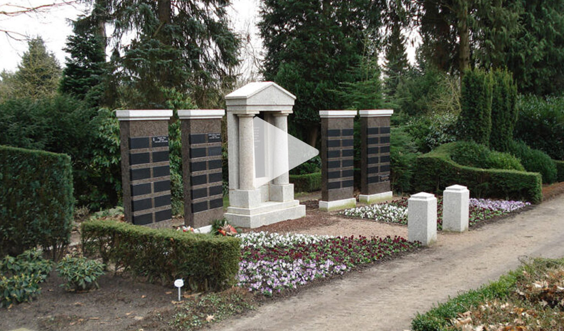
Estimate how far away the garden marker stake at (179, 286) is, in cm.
581.2
